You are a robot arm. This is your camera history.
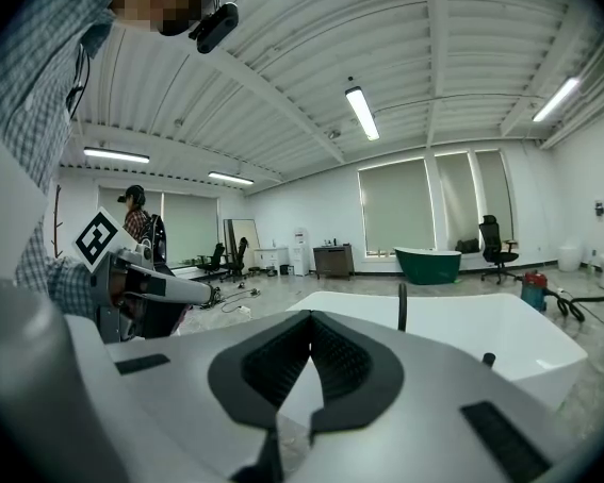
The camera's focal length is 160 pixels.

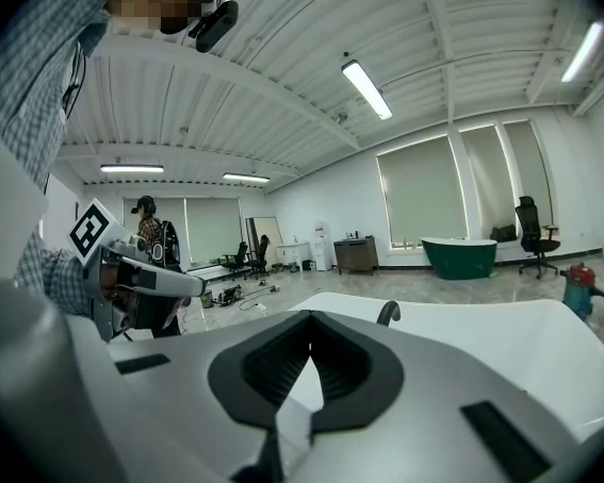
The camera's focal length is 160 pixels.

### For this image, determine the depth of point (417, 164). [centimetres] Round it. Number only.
260

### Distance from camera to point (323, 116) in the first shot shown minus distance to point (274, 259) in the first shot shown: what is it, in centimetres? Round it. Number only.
-256

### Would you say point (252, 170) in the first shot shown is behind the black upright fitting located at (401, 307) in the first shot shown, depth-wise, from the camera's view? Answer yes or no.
yes

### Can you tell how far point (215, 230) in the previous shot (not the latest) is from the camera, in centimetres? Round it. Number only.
493

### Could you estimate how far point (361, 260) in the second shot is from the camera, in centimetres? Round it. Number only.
320

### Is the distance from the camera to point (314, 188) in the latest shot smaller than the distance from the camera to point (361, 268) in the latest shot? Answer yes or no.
no

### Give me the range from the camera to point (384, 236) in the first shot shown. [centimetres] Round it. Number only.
347

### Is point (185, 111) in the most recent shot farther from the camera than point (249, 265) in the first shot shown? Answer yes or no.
no

